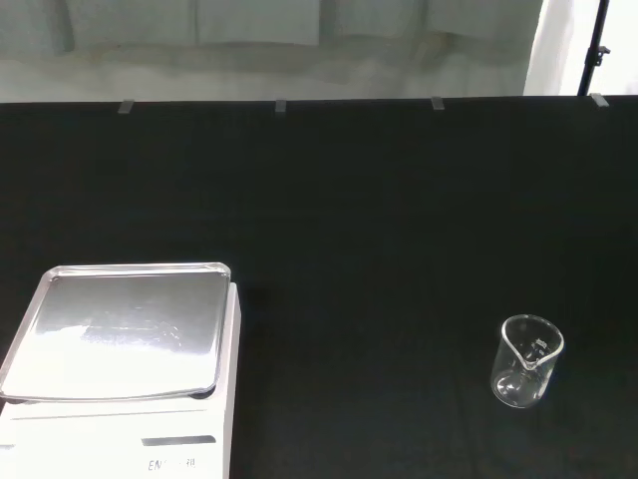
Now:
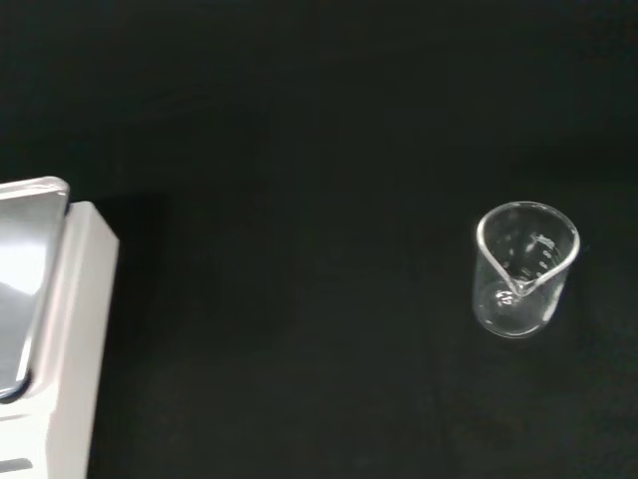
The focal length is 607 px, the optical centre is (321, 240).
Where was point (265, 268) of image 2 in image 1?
[345, 344]
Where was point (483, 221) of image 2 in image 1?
[505, 322]
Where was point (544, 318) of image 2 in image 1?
[539, 394]
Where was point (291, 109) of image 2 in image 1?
[359, 240]
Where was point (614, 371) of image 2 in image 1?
[584, 433]
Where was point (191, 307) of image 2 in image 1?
[294, 364]
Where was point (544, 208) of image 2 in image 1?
[542, 320]
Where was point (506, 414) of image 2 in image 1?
[514, 453]
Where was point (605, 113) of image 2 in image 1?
[577, 271]
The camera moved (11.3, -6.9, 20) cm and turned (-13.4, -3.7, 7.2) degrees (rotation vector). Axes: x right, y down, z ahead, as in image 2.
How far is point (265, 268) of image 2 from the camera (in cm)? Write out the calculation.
Same point in image 1: (345, 344)
Lens distortion: small
Corrected for the turn = (345, 344) rotated by (13.4, 3.7, -7.2) degrees = (388, 195)
Disparity in x = 388 - 265 = 123 px
Pixels from centre = 388 - 321 = 67 px
Depth = (focal length · move right - pixels from centre · move ahead) / disparity = (607 · 11.3 - 67 · 20) / 123 = (6859.1 - 1340) / 123 = 5519.1 / 123 = 44.9 cm
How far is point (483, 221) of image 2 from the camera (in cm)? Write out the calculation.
Same point in image 1: (505, 322)
Lens distortion: small
Corrected for the turn = (505, 322) rotated by (13.4, 3.7, -7.2) degrees = (549, 153)
Disparity in y = 153 - 221 = -68 px
Pixels from centre = 153 - 240 = -87 px
Depth = (focal length · move down - pixels from centre · move ahead) / disparity = (607 · (-6.9) - (-87) · 20) / (-68) = (-4188.3 - (-1740)) / (-68) = -2448.3 / (-68) = 36.0 cm
